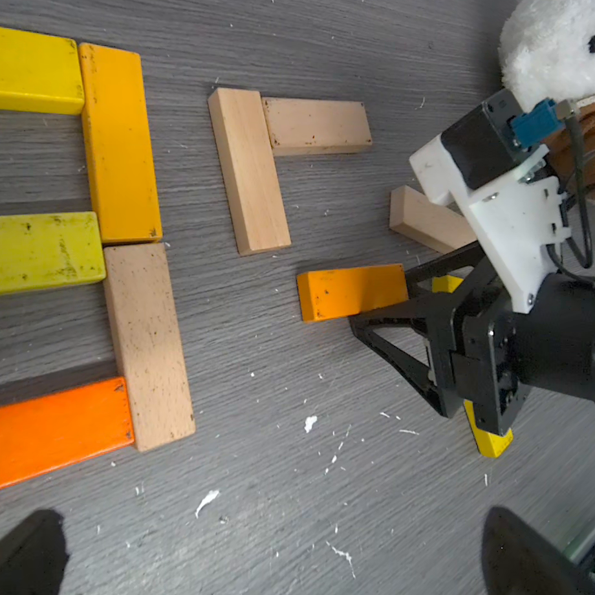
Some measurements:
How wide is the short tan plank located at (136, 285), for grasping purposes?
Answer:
3.1 centimeters.
